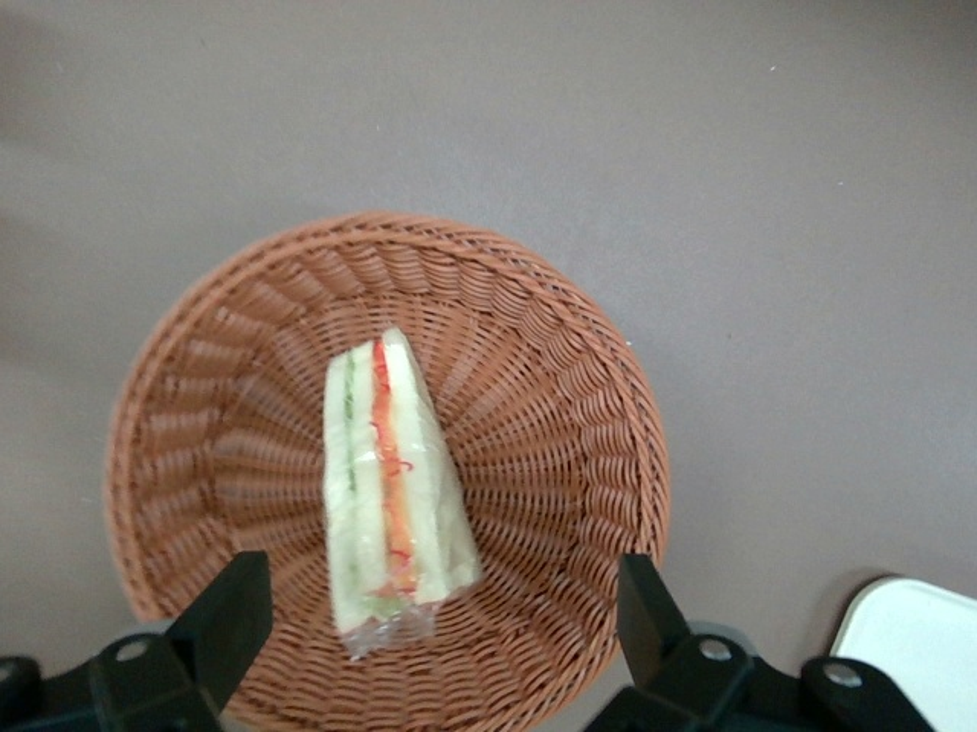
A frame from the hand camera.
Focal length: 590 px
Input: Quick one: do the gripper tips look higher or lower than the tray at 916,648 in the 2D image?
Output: Higher.
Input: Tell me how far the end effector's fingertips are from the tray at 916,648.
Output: 369 mm.
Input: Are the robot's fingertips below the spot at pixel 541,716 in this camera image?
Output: No.
